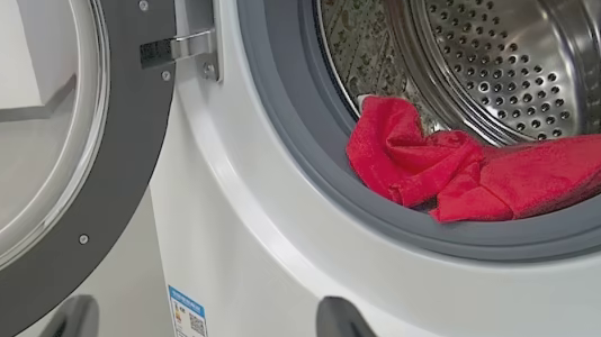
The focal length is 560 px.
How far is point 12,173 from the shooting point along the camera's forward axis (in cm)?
37.7

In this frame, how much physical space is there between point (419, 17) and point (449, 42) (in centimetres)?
4.6

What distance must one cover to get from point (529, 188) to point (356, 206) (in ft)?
0.373

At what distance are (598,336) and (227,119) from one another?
0.307 m

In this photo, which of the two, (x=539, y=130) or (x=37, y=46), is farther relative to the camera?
(x=539, y=130)

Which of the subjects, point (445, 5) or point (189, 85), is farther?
point (445, 5)

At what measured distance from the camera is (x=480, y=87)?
71.3cm

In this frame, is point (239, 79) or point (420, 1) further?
point (420, 1)

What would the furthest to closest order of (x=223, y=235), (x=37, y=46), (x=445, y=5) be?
(x=445, y=5), (x=223, y=235), (x=37, y=46)

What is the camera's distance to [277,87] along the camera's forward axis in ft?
1.474

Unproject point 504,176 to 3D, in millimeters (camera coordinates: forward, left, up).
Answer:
(394, -129, -8)

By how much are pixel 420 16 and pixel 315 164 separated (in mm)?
351

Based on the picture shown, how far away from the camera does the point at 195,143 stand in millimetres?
502

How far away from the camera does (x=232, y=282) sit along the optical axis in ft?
1.748

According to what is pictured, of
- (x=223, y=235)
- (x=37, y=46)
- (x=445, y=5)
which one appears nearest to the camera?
(x=37, y=46)

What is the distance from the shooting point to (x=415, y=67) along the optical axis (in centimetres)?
72.1

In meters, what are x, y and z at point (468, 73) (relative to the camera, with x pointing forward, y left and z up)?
(0.717, -0.188, 0.105)

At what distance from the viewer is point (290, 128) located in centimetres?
45.3

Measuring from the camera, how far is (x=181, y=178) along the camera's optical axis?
53.1 centimetres

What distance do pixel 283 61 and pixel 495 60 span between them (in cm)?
33.2

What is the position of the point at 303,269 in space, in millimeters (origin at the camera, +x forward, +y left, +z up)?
(479, -3, -86)

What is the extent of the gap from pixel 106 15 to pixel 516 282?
325mm

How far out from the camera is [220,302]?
1.828 feet
